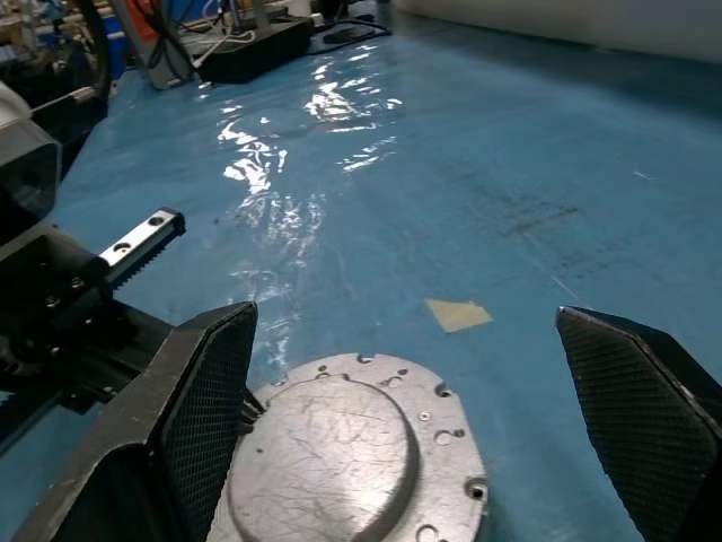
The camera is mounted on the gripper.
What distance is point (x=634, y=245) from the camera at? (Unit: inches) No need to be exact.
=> Estimated at 10 in.
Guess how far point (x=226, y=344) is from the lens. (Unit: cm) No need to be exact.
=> Point (x=226, y=344) sits about 8 cm away.
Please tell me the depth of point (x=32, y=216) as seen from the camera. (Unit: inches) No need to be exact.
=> It's roughly 6 in from the lens.
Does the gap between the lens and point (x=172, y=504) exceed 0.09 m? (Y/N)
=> N.
